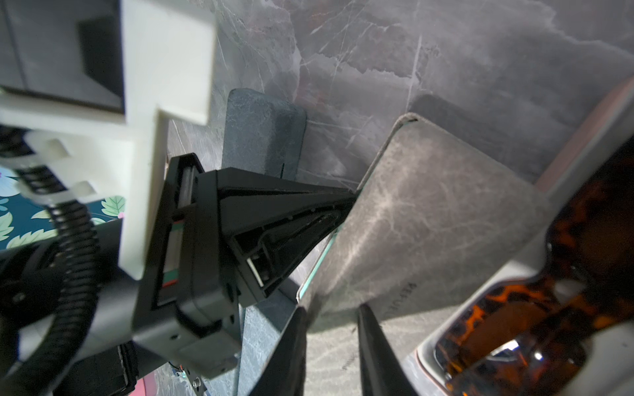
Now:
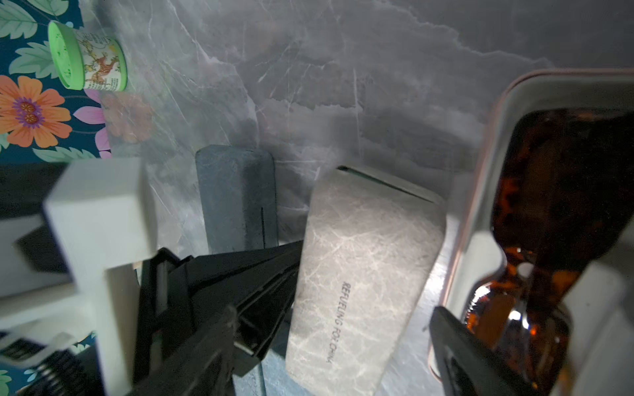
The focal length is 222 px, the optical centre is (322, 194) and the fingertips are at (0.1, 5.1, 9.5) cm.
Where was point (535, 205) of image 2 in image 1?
[617, 223]
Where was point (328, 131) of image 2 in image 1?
[374, 99]
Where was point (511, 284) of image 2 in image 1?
[542, 296]
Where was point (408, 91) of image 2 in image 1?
[476, 70]
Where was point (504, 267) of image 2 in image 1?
[541, 276]
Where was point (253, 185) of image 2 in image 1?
[281, 138]
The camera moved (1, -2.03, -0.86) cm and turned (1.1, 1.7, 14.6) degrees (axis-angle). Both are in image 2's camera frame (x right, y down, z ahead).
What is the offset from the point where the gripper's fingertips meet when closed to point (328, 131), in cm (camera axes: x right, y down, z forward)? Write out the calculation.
In image 1: (374, 99)
Lens distortion: small
With the camera's turn undone = (374, 99) rotated by (-1.1, -1.7, -14.6) degrees = (342, 95)
Parallax in y = 95 - 131 = -36 px
Pixels from centre = 95 - 194 = -99 px
Depth = (focal length * move down - pixels from centre * move ahead) / parallax = (222 * (-2.03) - (-99) * (-0.86)) / (-36) = (-450.66 - 85.14) / (-36) = -535.8 / (-36) = 14.9 cm
Right of the camera ≈ 0.4 cm
Down from the camera ≈ -3.9 cm
From the fingertips = (right, down, depth) - fingertips = (0.4, -3.9, 14.9) - (0.1, 5.1, 9.5) = (0.3, -9.0, 5.4) cm
Between the fingers? no
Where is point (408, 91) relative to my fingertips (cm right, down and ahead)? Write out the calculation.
In image 1: (476, 70)
Lens distortion: small
With the camera's turn undone = (476, 70) rotated by (-1.1, -1.7, -14.6) degrees = (430, 45)
Parallax in y = 45 - 91 = -46 px
Pixels from centre = 45 - 194 = -149 px
Depth = (focal length * move down - pixels from centre * move ahead) / parallax = (222 * (-2.03) - (-149) * (-0.86)) / (-46) = (-450.66 - 128.14) / (-46) = -578.8 / (-46) = 12.6 cm
Right of the camera ≈ 4.9 cm
Down from the camera ≈ -5.4 cm
From the fingertips = (right, down, depth) - fingertips = (4.9, -5.4, 12.6) - (0.1, 5.1, 9.5) = (4.8, -10.5, 3.1) cm
Between the fingers? no
